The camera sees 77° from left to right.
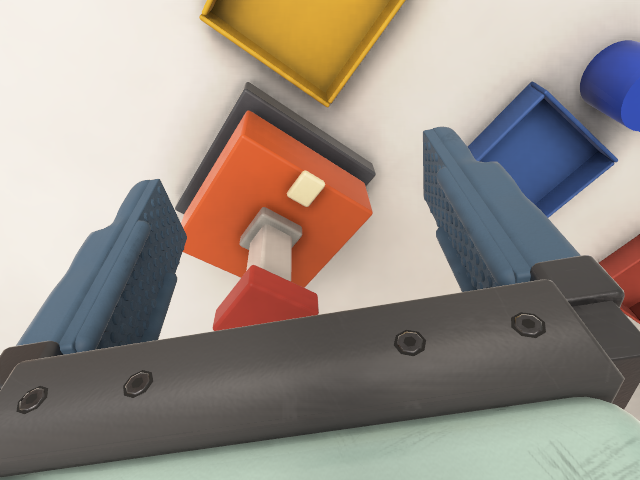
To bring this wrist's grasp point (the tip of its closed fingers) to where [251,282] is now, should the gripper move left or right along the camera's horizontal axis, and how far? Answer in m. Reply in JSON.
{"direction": "left", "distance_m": 0.023}

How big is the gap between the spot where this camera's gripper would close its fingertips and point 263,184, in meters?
0.093

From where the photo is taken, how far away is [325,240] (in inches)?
10.61

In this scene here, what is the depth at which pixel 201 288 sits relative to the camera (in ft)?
1.250

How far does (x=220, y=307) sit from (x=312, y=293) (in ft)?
0.158

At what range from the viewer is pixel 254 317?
0.652 feet

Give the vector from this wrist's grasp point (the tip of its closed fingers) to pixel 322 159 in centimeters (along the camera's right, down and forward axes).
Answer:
(1.1, -3.4, 11.7)

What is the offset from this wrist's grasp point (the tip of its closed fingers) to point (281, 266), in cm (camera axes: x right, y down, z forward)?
(-1.3, 3.5, 7.4)

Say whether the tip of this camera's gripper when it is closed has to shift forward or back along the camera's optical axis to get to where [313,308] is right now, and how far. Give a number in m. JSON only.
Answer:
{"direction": "forward", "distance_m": 0.048}

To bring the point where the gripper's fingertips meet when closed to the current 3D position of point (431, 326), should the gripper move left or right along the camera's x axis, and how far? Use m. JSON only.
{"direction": "right", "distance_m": 0.026}

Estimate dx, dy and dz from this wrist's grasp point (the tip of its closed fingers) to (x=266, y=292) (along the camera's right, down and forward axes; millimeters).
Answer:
(-16, 45, 37)

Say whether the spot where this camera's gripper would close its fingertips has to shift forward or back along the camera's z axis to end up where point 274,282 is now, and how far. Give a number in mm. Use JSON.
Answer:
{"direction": "forward", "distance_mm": 44}

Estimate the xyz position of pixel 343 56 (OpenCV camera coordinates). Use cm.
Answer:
(1.5, -11.8, 25.8)

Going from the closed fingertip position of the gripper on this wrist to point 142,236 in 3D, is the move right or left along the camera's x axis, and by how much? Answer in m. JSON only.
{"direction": "left", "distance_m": 0.044}

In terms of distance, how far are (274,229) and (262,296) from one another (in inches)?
2.60

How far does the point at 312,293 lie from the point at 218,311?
4.9 centimetres

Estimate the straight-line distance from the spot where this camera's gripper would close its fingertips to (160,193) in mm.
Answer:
49

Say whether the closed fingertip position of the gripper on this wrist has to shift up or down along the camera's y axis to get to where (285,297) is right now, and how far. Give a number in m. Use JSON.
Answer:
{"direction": "down", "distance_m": 0.047}

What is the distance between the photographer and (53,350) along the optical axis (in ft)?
0.282

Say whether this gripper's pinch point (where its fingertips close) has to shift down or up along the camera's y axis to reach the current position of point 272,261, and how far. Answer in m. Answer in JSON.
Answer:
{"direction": "down", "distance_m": 0.032}
